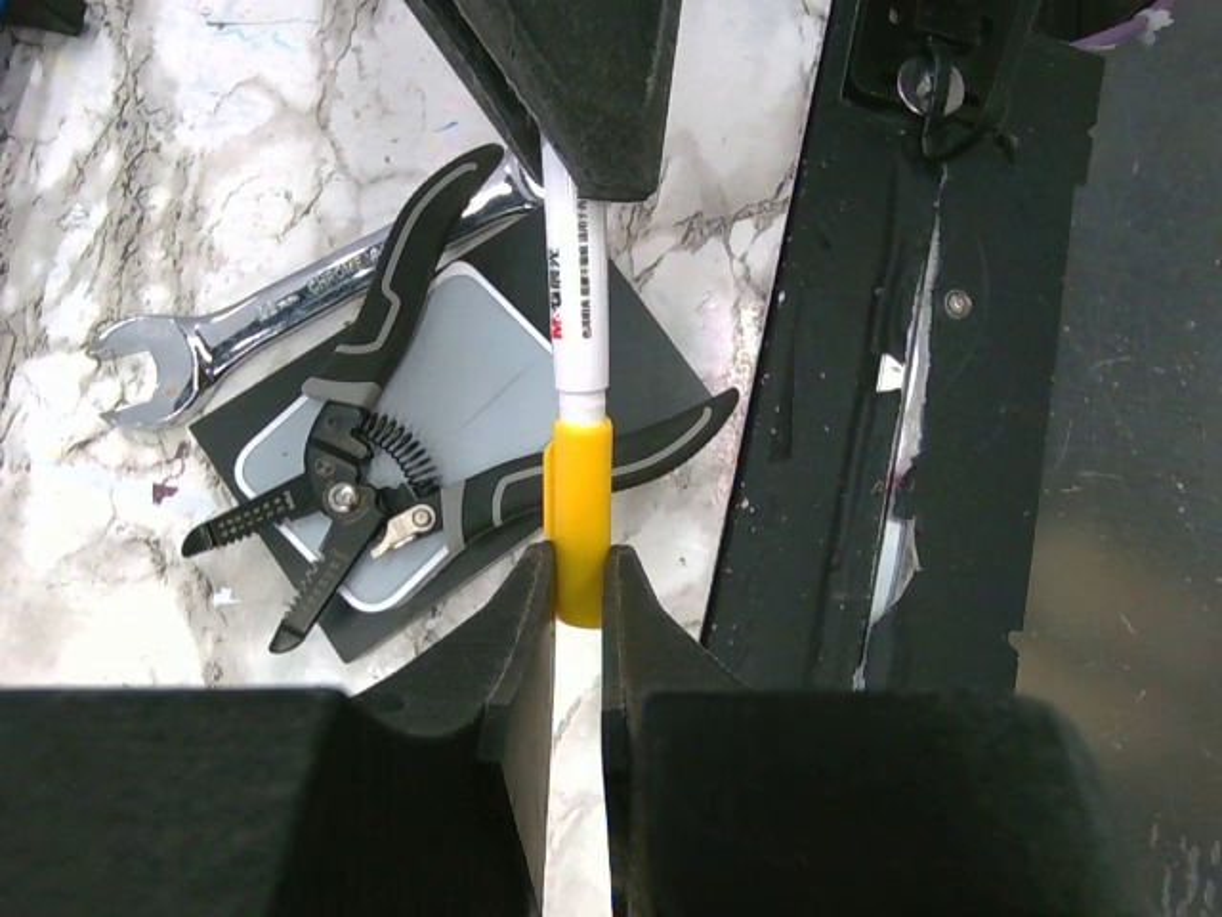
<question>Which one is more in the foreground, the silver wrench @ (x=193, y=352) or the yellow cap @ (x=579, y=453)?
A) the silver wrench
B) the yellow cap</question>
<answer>B</answer>
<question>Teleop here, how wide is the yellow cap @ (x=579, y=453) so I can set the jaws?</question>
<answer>1.2 cm</answer>
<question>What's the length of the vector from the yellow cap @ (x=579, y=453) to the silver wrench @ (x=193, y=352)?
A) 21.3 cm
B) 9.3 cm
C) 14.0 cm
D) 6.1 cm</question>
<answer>A</answer>
